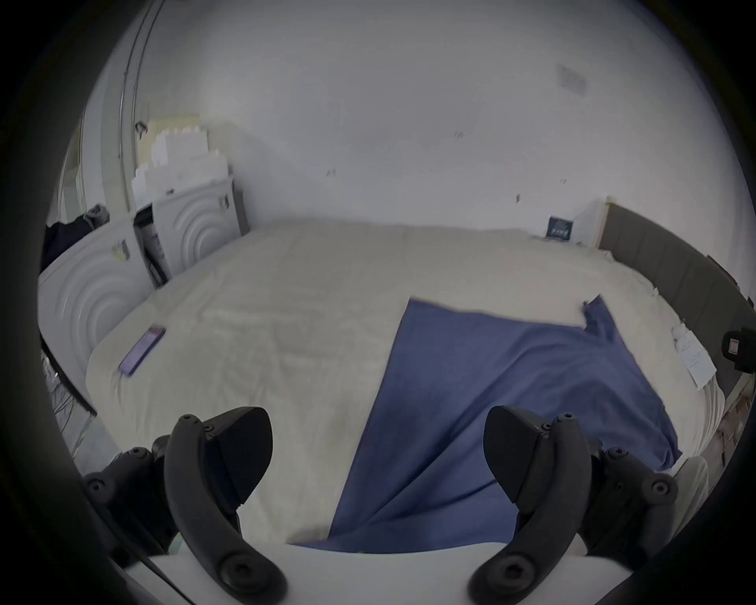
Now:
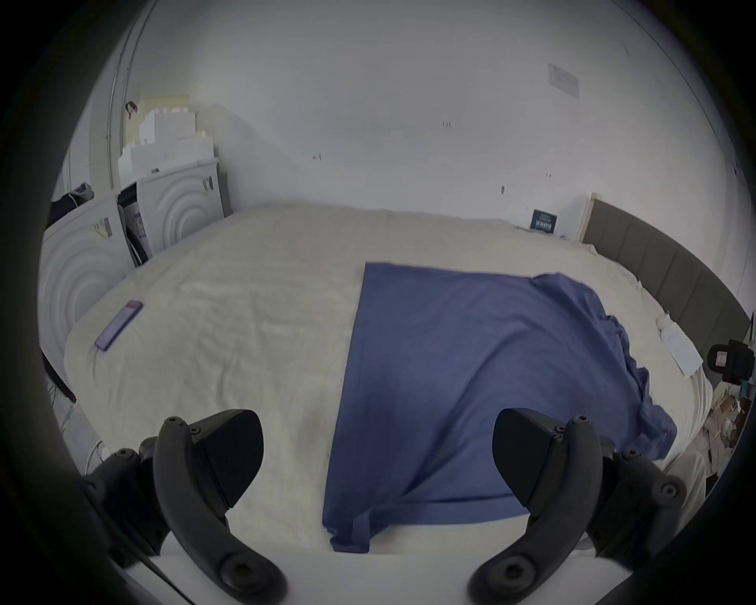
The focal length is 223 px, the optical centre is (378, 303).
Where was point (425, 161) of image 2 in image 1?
[439, 173]
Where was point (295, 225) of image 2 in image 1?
[313, 245]
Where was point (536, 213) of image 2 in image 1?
[552, 220]
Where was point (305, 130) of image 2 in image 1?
[317, 146]
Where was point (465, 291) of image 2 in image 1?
[482, 316]
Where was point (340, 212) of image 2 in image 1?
[356, 229]
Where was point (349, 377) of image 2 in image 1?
[368, 411]
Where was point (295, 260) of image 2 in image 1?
[314, 287]
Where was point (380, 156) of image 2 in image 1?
[394, 171]
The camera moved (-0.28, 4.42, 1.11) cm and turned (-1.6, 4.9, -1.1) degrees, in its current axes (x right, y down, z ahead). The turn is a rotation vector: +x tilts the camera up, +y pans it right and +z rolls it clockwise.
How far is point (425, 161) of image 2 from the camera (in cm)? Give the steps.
Match in image 1: (439, 173)
Lens distortion: too large to triangulate
Estimated depth ≈ 95.0 cm
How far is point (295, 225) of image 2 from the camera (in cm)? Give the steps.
Match in image 1: (313, 245)
Lens distortion: too large to triangulate
Estimated depth ≈ 75.5 cm
